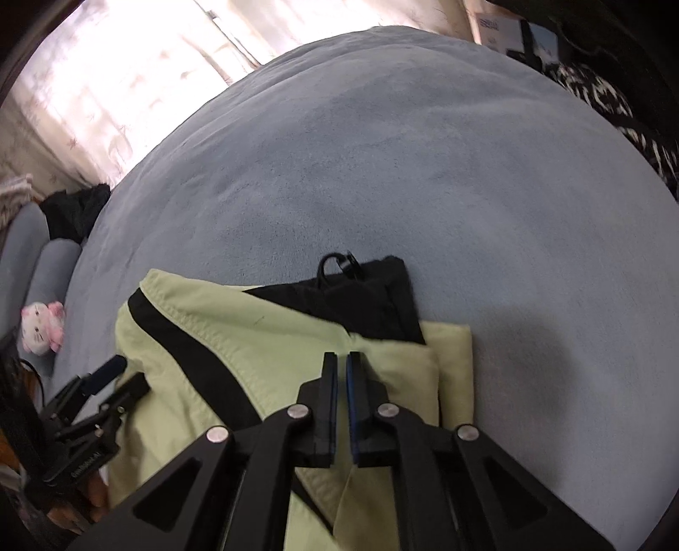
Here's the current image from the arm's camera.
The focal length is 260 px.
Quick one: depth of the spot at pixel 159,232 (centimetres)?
31.1 centimetres
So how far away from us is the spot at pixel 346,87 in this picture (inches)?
11.1 inches
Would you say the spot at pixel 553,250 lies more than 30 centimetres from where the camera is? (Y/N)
N
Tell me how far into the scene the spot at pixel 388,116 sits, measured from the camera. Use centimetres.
22.0 centimetres
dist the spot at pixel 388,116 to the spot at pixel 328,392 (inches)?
10.2 inches
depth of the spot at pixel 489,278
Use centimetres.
12.4 centimetres
